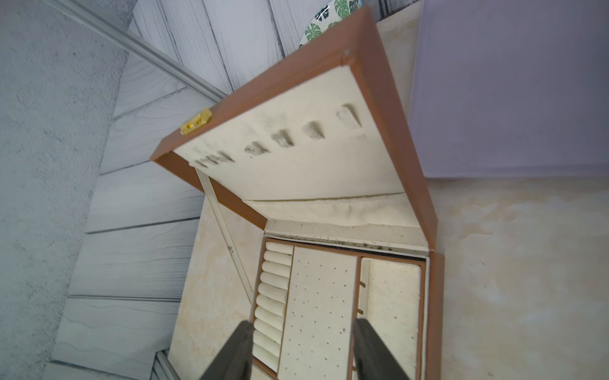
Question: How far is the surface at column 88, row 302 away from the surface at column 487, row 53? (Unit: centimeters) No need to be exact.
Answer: My estimate is 83 cm.

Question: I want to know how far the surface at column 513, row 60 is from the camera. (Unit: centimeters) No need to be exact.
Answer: Somewhere near 22 cm.

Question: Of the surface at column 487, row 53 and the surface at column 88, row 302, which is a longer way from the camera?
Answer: The surface at column 88, row 302, I'd say.

